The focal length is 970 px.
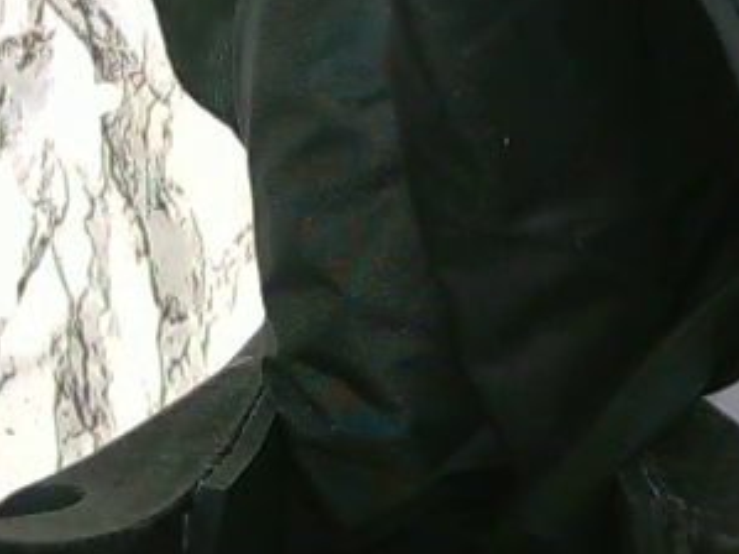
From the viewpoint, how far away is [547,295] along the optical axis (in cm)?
8.3

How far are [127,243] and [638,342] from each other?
127 millimetres

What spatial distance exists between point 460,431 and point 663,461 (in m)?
0.019

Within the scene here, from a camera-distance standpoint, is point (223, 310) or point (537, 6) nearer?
point (537, 6)

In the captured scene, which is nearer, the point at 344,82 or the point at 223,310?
the point at 344,82

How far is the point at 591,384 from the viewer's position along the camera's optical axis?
8.5 centimetres

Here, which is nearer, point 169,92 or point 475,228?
point 475,228

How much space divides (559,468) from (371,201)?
1.16 inches

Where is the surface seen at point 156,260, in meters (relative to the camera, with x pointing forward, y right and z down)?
(0.187, -0.039, -0.003)

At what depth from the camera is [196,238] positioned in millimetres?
181

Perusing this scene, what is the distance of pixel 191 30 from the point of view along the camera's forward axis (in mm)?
118

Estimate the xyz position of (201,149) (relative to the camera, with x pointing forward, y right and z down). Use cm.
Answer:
(17.7, -3.0, -2.3)

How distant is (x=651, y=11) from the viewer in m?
0.074

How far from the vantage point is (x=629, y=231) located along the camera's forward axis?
0.079 meters

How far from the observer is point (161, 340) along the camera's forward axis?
0.624 feet

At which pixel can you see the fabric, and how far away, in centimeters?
(540, 30), 7.6 centimeters

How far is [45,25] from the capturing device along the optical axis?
0.612 ft

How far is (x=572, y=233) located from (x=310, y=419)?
1.35 inches
